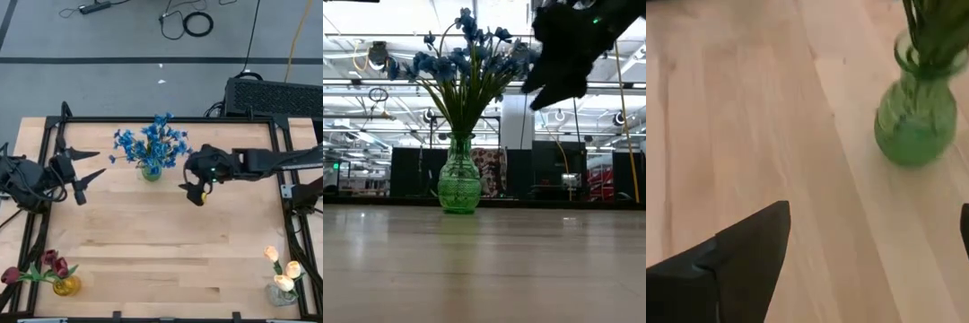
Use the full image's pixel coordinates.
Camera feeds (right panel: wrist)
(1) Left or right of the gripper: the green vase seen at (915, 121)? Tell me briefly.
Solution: Right for the green vase seen at (915, 121).
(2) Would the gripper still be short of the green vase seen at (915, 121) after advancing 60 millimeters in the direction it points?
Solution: Yes.
